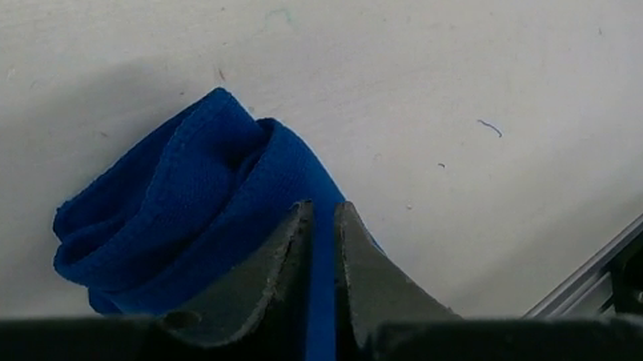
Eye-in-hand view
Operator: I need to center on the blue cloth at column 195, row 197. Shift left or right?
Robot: left
